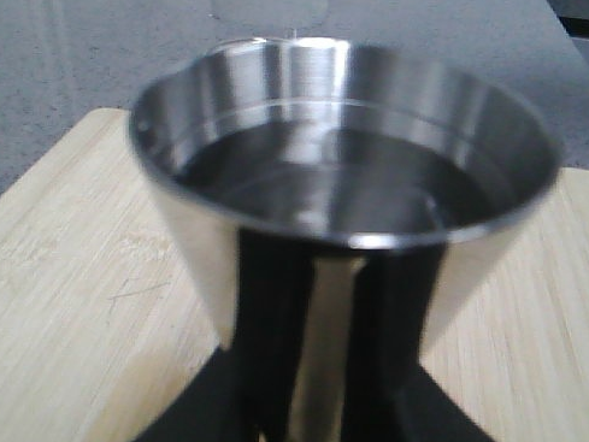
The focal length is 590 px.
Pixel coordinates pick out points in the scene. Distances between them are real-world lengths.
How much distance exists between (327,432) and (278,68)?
0.050m

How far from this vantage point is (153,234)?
0.227 meters

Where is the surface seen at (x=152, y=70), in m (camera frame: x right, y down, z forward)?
(-0.094, -0.100, 0.394)

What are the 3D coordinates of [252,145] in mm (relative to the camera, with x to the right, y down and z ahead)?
(-6, -11, 85)

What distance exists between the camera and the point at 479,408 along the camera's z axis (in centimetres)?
17.3

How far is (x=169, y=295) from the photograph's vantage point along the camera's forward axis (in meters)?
0.203

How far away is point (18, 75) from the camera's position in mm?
374

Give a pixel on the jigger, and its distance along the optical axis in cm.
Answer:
[342, 199], 8.6 cm

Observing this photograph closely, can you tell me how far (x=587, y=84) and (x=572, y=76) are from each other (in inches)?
0.65

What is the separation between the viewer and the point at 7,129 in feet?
1.052

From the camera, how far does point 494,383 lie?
18.1 cm

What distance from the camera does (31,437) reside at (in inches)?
6.30

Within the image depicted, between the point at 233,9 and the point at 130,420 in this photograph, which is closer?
the point at 130,420

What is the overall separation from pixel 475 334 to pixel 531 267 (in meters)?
0.045

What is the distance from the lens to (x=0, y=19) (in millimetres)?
448

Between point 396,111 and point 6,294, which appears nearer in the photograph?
point 396,111

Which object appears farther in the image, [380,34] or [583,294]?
[380,34]
